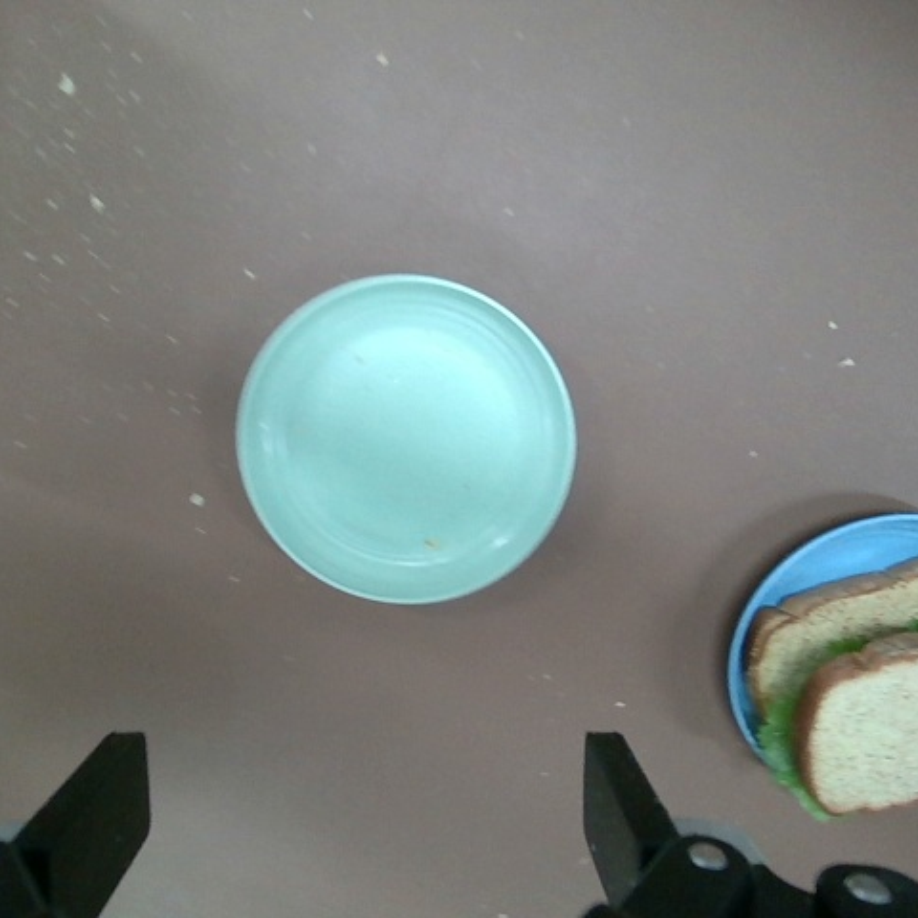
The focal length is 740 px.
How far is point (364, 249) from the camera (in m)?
0.44
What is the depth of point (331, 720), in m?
0.51
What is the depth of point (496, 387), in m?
0.45
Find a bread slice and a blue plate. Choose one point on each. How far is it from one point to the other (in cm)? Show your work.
Bread slice: at (909, 718), depth ~ 42.1 cm
Blue plate: at (406, 425), depth ~ 45.6 cm
Difference across the image ~ 33.5 cm
Depth difference = 45.6 - 42.1 = 3.5 cm
Distance = sqrt(difference across the image**2 + depth difference**2) = sqrt(33.5**2 + 3.5**2) = 33.7 cm
